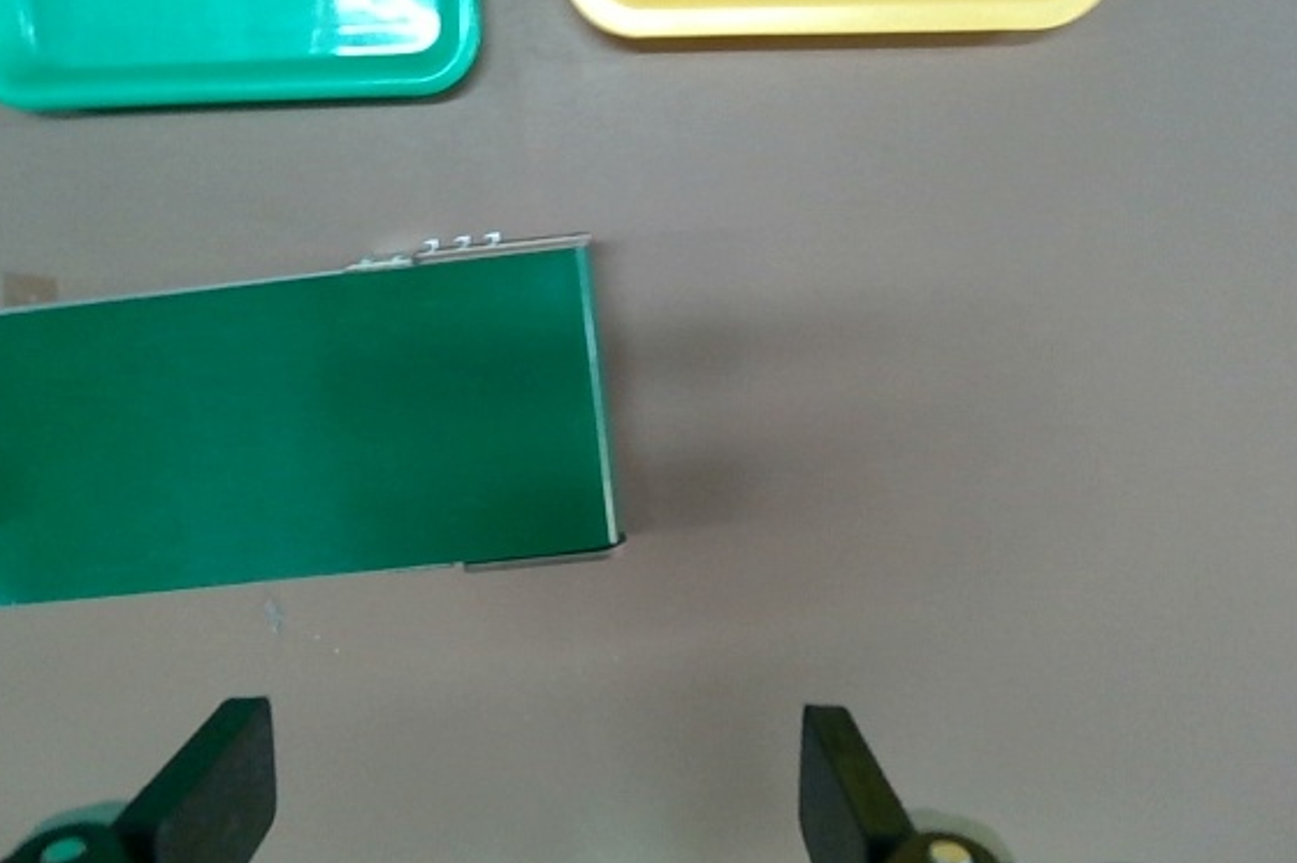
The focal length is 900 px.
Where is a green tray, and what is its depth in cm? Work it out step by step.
Location: (374, 418)
Edge pixels: (210, 291), (239, 580)
Size in pixels = √((239 - 210)² + (580 - 291)²) = 290 px
Physical size ≈ 14.4 cm
Depth = focal length · physical size / size in pixels = 900 · 14.4 / 290 = 44.7 cm
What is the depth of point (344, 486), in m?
0.44
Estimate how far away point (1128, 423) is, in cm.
50.7
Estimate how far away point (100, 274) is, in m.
0.48
